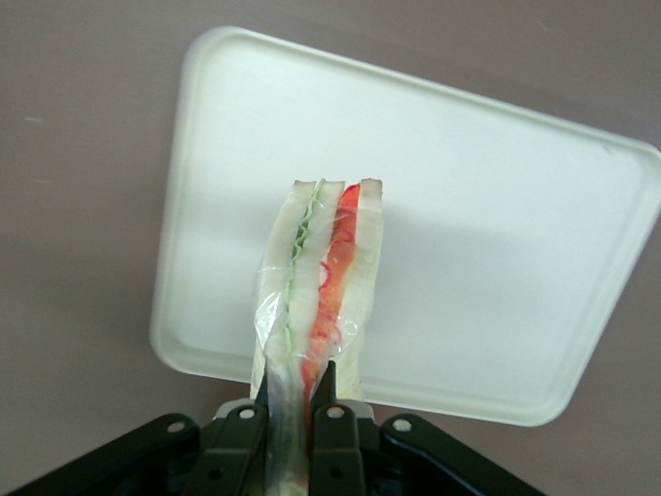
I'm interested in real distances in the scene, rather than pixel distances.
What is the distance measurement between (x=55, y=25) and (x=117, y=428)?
320mm

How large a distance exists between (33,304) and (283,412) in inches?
11.58

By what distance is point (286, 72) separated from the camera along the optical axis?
0.28 m

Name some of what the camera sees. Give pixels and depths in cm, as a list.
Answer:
- sandwich [321, 280]: 15.3 cm
- tray [496, 226]: 32.7 cm

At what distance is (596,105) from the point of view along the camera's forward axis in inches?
12.06

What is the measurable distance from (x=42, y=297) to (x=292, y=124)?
23.9 centimetres

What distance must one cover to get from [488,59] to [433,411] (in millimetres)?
303

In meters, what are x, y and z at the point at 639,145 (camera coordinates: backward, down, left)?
(-0.317, -0.086, -0.244)

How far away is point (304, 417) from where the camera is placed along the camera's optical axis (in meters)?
0.12

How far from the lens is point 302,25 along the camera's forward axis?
10.85 inches

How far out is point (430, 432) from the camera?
0.11m

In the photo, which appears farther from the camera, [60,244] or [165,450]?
[60,244]

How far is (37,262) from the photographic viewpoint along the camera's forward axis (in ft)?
1.01

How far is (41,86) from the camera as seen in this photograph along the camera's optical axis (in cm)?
27.3

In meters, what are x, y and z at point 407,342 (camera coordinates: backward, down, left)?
(-0.351, 0.078, -0.065)

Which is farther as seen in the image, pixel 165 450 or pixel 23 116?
pixel 23 116

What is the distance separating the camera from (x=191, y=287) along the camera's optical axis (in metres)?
0.32

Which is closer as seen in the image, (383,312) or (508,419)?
(383,312)
